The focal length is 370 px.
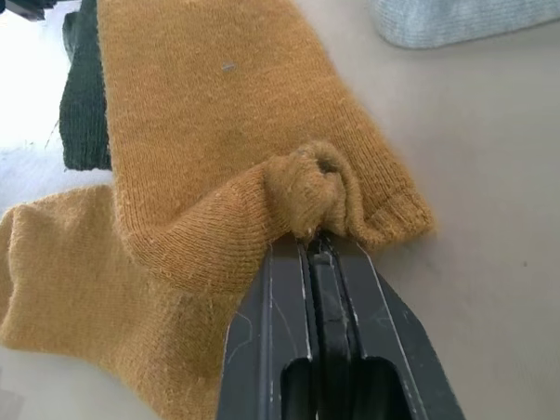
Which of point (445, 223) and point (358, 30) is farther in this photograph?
point (358, 30)

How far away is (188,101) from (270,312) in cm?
8.1

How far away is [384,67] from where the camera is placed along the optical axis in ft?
0.419

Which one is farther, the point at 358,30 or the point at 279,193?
the point at 358,30

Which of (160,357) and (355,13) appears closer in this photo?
(160,357)

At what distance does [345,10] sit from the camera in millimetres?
141

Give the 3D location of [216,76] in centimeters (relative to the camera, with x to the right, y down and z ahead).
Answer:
(-2.1, -4.4, 12.0)

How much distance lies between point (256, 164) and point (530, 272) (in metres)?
0.076

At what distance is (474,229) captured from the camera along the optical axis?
9.8 centimetres

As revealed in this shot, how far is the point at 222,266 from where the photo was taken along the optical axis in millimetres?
89

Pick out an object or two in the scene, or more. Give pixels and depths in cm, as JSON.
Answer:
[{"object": "sock", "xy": [209, 170], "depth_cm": 10.9}]

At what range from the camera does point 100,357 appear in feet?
0.408

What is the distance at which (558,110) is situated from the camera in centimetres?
9.9

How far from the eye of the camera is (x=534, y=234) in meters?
0.093

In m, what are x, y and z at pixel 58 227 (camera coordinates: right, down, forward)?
(-0.089, 0.007, 0.144)

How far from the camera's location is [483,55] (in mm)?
112

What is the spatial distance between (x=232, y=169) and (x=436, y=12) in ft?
0.263

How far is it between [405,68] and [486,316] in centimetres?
8.1
